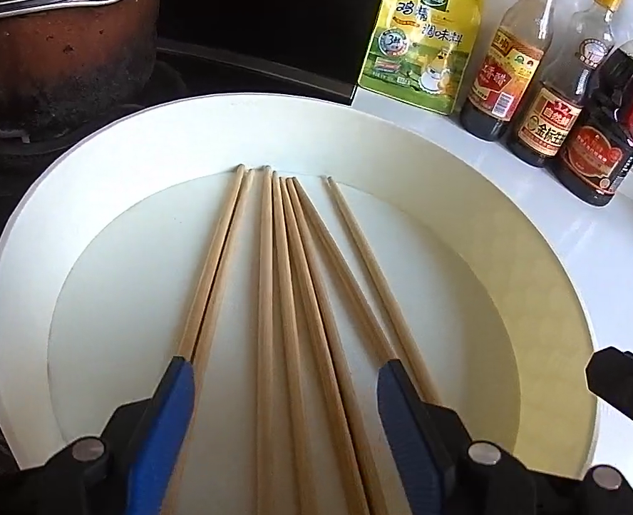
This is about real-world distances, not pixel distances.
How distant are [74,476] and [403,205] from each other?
28.1 cm

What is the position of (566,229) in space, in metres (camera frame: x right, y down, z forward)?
(0.275, -0.030, 0.423)

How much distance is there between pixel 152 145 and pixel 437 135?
34.5cm

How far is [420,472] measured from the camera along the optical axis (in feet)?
0.26

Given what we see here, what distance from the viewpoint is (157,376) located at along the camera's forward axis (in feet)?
0.61

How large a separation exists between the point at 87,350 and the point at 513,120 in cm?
53.0

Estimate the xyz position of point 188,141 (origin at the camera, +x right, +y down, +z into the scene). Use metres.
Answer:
(-0.081, -0.074, 0.262)

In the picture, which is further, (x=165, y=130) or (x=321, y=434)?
(x=165, y=130)

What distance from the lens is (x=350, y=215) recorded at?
289mm

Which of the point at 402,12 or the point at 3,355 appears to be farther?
the point at 402,12

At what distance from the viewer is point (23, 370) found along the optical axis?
14.1 centimetres

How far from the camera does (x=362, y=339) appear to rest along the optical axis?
229 millimetres

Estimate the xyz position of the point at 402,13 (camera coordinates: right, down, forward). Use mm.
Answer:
(109, -295, 465)

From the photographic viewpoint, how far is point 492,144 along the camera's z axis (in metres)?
0.51

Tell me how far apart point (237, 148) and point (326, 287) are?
0.12m

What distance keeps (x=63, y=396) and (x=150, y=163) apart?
14.8cm

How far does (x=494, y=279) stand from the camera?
27.5cm

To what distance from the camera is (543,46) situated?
414 mm

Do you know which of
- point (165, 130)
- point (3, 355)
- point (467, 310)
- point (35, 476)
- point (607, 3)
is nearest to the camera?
point (35, 476)

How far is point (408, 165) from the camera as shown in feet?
0.97

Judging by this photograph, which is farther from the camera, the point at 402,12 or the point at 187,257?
the point at 402,12

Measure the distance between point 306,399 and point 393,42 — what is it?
1.465 feet

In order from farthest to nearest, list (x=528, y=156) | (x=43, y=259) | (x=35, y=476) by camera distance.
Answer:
(x=528, y=156), (x=43, y=259), (x=35, y=476)
